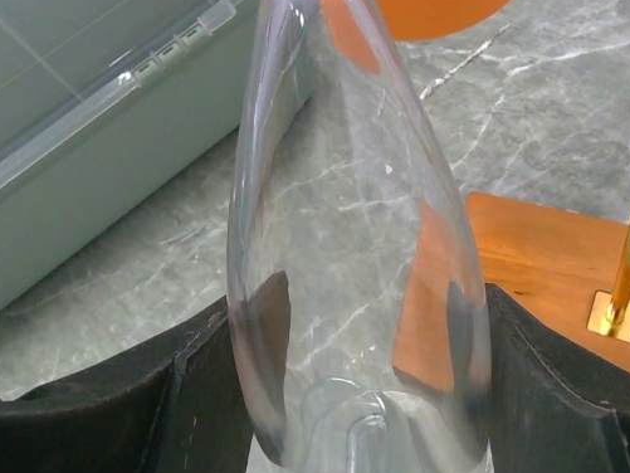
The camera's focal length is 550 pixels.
Looking at this photo, what's the depth of point (x=555, y=34)? Tell me briefly.
Answer:
Point (x=555, y=34) sits about 41.7cm away.
Looking at this photo, what's the depth of point (x=486, y=174)? Tell me briefly.
Answer:
Point (x=486, y=174) sits about 37.9cm away.
Looking at this photo, what's the depth of point (x=252, y=372)? Tell me briefly.
Answer:
Point (x=252, y=372) sits about 12.6cm away.
